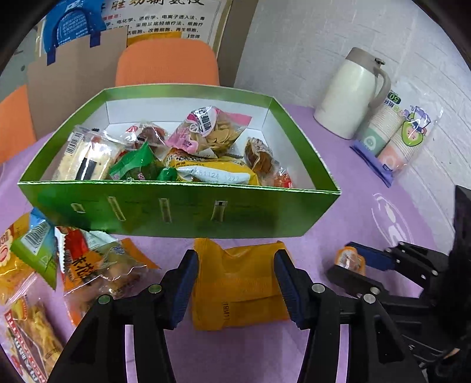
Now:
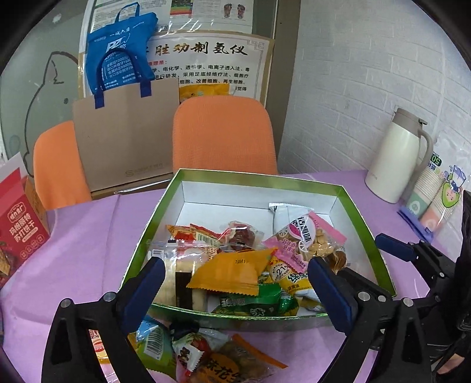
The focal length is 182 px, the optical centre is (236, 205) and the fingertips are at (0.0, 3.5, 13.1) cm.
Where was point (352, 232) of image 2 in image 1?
[284, 142]
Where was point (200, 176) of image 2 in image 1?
[124, 94]
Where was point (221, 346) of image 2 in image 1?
[101, 245]
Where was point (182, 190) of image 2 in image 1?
[105, 111]
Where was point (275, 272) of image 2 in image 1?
[167, 158]
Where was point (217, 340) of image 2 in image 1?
[98, 240]
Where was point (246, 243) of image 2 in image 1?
[148, 140]
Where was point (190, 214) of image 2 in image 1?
[112, 132]
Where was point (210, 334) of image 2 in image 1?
[93, 233]
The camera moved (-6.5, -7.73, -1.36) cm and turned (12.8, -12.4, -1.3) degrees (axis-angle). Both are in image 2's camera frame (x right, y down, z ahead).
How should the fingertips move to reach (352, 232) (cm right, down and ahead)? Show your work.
In image 1: (284, 142)
Lens distortion: too large to triangulate
Estimated depth ≈ 22.9 cm
Right of the camera ≈ 17.3 cm
Down from the camera ≈ 4.1 cm
Offset = (right, down, depth) − fingertips = (17.3, 4.1, 22.9) − (0.0, 3.5, 13.1) = (17.3, 0.6, 9.8) cm
Between the fingers? no
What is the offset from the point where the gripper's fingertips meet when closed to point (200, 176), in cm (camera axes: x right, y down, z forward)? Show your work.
In image 1: (124, 94)
Lens distortion: too large to triangulate
Estimated depth ≈ 26.8 cm
Right of the camera = (x − centre x) × depth / focal length = (200 − 236) × 26.8 / 182 = -5.3 cm
Down from the camera = (y − centre y) × depth / focal length = (176 − 205) × 26.8 / 182 = -4.3 cm
Offset = (right, down, depth) − fingertips = (-5.3, -4.3, 26.8) − (0.0, 3.5, 13.1) = (-5.3, -7.8, 13.7) cm
Between the fingers? no
